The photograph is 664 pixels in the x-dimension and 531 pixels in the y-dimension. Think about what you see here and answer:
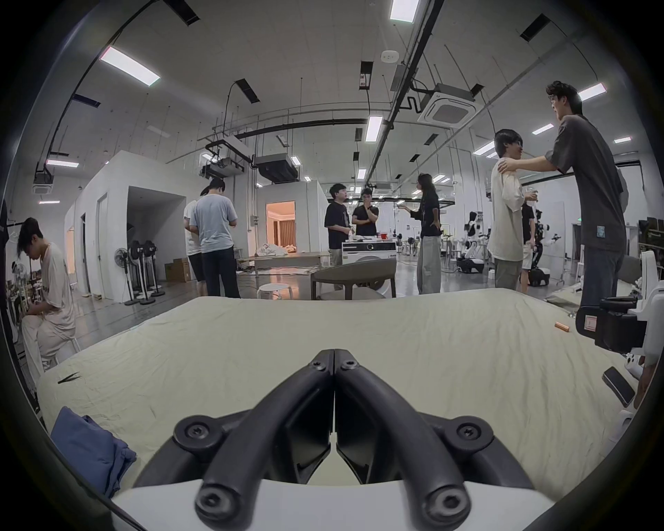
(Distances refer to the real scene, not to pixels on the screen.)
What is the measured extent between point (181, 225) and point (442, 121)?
22.446 feet

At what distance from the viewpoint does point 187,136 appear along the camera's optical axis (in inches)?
195.37

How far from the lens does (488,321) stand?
57.3cm

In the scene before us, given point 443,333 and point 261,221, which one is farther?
point 261,221

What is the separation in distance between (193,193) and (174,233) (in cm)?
128.3

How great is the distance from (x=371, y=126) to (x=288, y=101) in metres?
3.072

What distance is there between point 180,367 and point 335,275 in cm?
98.4

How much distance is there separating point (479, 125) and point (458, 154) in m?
1.607

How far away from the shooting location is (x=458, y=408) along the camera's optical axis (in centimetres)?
25.9

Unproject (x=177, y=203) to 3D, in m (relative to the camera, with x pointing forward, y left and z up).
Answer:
(4.242, 4.417, 1.791)

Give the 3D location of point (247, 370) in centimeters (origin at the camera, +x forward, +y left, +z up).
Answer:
(42.6, 21.7, -26.6)

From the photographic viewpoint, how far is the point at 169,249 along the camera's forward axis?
442.0 cm

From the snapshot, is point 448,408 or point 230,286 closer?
point 448,408

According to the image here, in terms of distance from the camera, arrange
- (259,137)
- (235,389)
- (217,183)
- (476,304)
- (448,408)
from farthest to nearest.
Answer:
(259,137) > (217,183) > (476,304) > (235,389) > (448,408)

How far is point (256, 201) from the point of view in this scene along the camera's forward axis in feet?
22.471

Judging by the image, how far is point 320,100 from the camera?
15.031 ft

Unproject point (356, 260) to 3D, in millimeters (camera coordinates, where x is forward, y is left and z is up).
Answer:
(2072, -253, 62)

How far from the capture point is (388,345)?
537 mm

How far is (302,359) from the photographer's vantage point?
0.485m

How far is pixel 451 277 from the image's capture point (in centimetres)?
406.0

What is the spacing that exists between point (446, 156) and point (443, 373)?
869.1cm

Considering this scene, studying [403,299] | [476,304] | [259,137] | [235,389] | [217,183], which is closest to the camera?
[235,389]

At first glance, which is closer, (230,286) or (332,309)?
(332,309)
